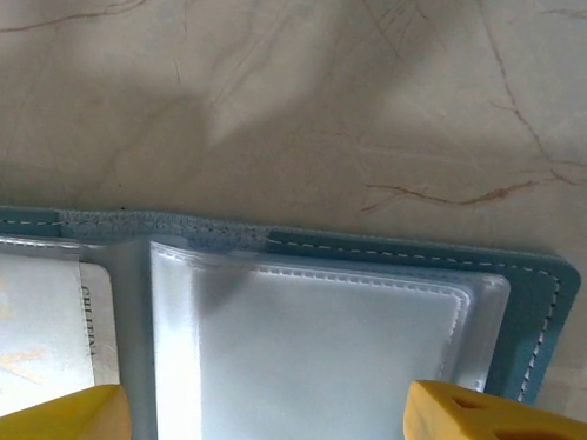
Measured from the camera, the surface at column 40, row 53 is 3 inches away.
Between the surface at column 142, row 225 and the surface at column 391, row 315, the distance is 2 inches.
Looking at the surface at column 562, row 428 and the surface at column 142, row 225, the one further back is the surface at column 142, row 225.
